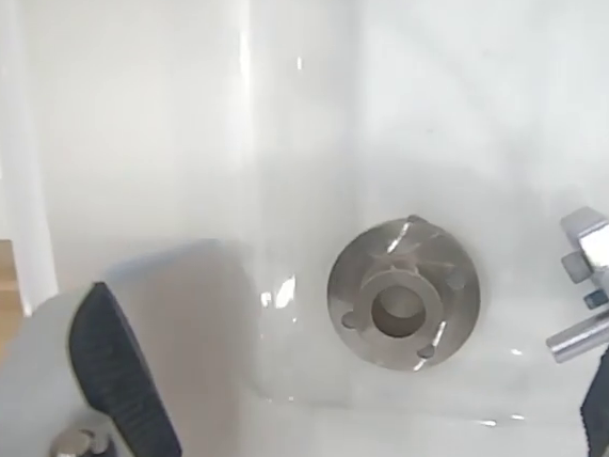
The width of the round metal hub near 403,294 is 52 mm.
